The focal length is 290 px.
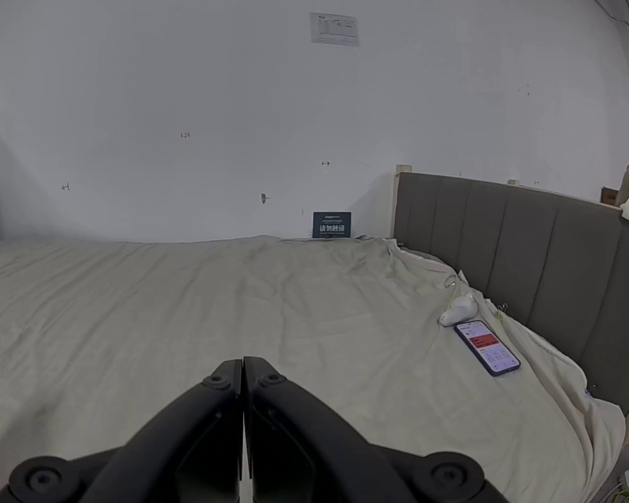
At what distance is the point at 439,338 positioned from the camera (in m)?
0.538

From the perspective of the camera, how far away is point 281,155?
116.5 cm

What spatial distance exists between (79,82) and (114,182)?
21.72 inches

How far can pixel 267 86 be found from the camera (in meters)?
1.066

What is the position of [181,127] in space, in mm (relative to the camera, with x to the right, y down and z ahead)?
(-543, -532, 1039)

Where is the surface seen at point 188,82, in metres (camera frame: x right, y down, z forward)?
(-0.502, -0.725, 0.988)

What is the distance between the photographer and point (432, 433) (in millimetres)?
332

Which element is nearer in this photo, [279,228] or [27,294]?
[27,294]

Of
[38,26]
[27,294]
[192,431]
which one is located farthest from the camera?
[38,26]

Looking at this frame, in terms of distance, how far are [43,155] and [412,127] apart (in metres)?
1.815

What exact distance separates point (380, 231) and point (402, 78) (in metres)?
0.737

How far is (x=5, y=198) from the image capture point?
883mm

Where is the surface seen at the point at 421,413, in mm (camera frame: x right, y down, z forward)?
(168, 235, 368)

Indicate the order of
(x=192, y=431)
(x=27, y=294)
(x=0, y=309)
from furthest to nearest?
(x=27, y=294), (x=0, y=309), (x=192, y=431)

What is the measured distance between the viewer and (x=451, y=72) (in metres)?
1.203

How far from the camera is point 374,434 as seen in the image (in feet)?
1.097

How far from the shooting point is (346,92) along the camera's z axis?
1139 millimetres

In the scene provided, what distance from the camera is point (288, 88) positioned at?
1086 millimetres

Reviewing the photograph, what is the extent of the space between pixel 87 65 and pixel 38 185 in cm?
66.2

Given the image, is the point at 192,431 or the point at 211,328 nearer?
the point at 192,431

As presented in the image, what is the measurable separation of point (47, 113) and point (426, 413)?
177.0 centimetres

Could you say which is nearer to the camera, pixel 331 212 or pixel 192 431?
pixel 192 431

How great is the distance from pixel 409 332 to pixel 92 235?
53.65 inches
